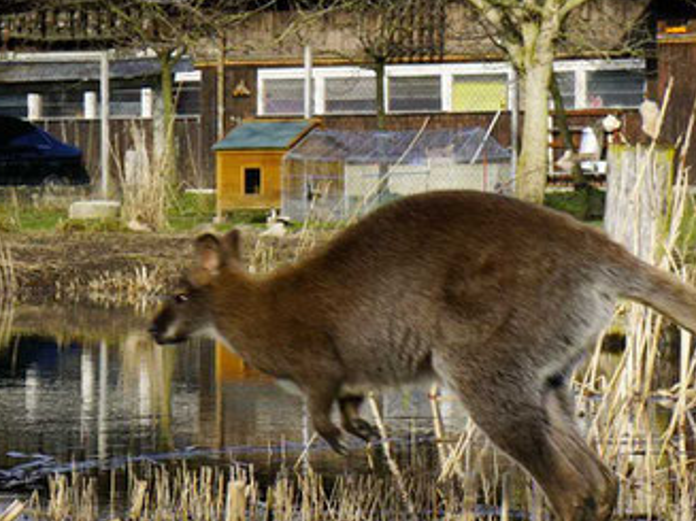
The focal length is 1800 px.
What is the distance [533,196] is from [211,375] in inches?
394

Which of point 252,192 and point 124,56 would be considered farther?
point 124,56

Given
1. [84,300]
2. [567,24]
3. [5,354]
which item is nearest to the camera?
[5,354]

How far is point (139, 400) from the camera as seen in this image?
12.6 m

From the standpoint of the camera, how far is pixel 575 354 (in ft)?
18.4

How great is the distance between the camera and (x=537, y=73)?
24.3 meters

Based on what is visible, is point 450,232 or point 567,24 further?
point 567,24

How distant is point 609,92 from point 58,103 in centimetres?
1219

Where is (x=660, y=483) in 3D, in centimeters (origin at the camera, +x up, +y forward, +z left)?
(-94, 754, -132)

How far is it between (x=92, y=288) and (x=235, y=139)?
6.51 meters

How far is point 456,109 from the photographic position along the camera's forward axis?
110 feet

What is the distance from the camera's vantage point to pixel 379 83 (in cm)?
2962

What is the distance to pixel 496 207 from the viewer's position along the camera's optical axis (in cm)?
577

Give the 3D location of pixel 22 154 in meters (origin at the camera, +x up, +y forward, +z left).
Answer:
(1.93, 32.98, 5.84)

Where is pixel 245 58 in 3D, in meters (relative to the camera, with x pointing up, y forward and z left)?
(3.80, 33.98, 1.91)

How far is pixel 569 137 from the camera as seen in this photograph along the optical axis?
28298 mm

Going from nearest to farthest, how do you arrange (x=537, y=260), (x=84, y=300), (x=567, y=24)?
(x=537, y=260) < (x=84, y=300) < (x=567, y=24)

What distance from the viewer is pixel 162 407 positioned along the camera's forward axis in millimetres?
12306

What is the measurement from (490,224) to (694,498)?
2.33 m

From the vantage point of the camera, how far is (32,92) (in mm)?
37350

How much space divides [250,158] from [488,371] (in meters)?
19.8

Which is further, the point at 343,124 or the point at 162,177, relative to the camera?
the point at 343,124

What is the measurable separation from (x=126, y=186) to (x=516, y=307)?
1933 centimetres
